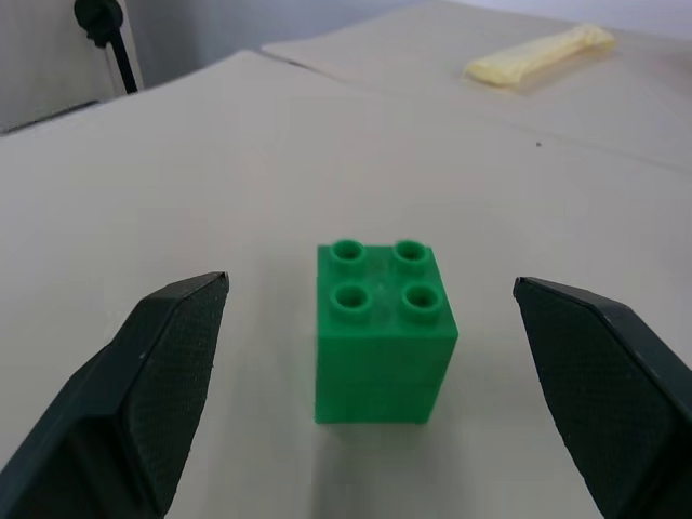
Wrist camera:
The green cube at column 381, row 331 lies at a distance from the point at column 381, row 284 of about 1.3 cm.
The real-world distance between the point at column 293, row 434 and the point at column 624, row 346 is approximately 7.8 cm.
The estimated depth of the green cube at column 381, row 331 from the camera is 9.3 cm.
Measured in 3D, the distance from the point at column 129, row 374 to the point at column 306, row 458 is 5.9 cm.
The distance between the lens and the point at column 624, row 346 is 6.6 cm.
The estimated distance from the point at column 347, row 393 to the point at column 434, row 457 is 2.7 cm.
